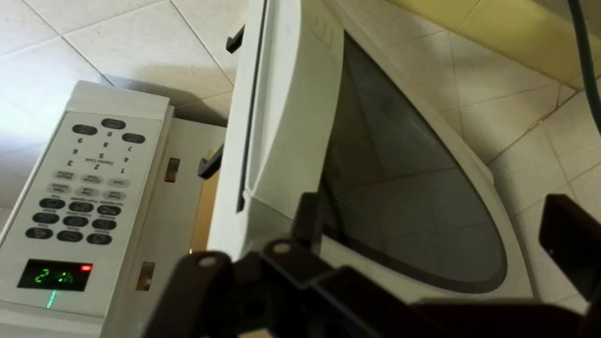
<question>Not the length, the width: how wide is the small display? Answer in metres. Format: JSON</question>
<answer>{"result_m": 0.020}</answer>
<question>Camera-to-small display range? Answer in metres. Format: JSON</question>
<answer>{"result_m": 0.275}</answer>
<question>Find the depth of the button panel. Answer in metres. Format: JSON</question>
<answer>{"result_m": 0.308}</answer>
